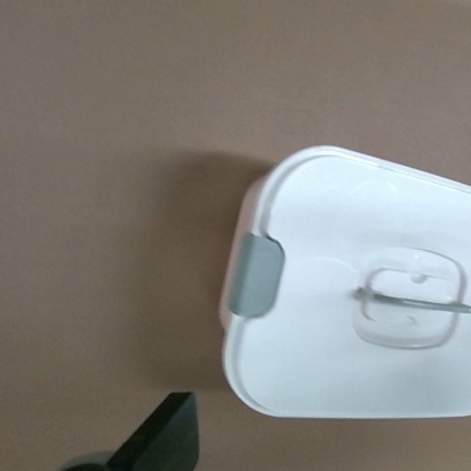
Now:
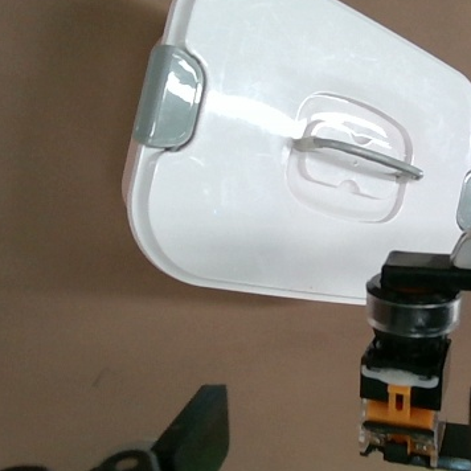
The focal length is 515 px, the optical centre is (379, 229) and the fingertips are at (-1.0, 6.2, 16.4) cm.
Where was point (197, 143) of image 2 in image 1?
[277, 307]
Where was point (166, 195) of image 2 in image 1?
[252, 349]
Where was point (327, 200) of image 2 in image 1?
[387, 335]
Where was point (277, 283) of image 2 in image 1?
[341, 408]
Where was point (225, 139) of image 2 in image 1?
[300, 300]
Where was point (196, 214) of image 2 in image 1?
[275, 362]
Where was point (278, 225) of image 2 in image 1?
[344, 361]
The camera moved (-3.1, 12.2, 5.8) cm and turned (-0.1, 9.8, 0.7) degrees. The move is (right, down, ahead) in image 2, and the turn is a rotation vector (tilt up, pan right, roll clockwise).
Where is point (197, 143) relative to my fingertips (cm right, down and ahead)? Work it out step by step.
Same point in image 1: (277, 307)
Lens distortion: small
With the camera's turn undone = (277, 307) rotated by (0.1, -9.8, -0.7) degrees = (182, 312)
Shift in y = 312 - 143 = 169 px
Pixels from centre = 312 - 229 = 83 px
Depth = (focal length * move down - pixels from centre * move ahead) / shift = (515 * 12.2 - 83 * 5.8) / 169 = (6283 - 481.4) / 169 = 5801.6 / 169 = 34.3 cm
Right of the camera = (x - centre x) * depth / focal length = (197 - 379) * 34.3 / 515 = -12.1 cm
Down from the camera = (y - centre y) * depth / focal length = (143 - 229) * 34.3 / 515 = -5.7 cm
Offset = (right, down, depth) - fingertips = (-12.1, -5.7, 34.3) - (-1.0, 6.2, 16.4) = (-11.1, -11.9, 17.9) cm
If I closed now, would that point be between the fingertips? no
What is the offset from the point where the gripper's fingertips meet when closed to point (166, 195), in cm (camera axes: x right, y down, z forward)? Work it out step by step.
Same point in image 1: (252, 349)
Lens distortion: small
With the camera's turn undone = (252, 349) rotated by (0.1, -9.8, -0.7) degrees = (155, 357)
Shift in y = 357 - 195 = 162 px
Pixels from centre = 357 - 229 = 128 px
Depth = (focal length * move down - pixels from centre * move ahead) / shift = (515 * 12.2 - 128 * 5.8) / 162 = (6283 - 742.4) / 162 = 5540.6 / 162 = 34.2 cm
Right of the camera: about -14.3 cm
Down from the camera: about -2.3 cm
Offset = (right, down, depth) - fingertips = (-14.3, -2.3, 34.2) - (-1.0, 6.2, 16.4) = (-13.3, -8.5, 17.8) cm
If I closed now, would that point be between the fingertips? no
